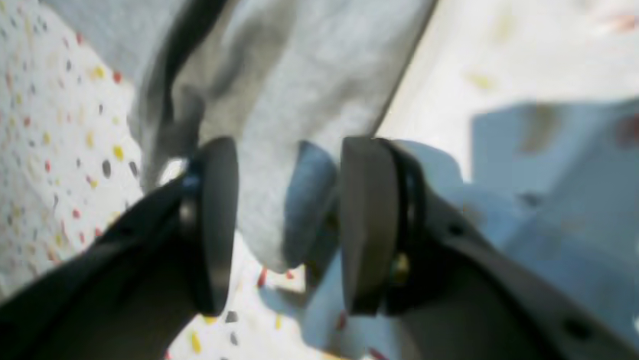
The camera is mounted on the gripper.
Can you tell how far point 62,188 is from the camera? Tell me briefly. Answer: 33.1 centimeters.
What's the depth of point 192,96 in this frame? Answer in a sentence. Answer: It's 17.1 centimeters away.
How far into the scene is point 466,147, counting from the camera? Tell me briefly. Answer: Estimated at 12.1 centimeters.
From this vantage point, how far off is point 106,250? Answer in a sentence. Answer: I'd say 7.4 centimeters.
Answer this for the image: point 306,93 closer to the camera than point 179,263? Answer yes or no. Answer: No
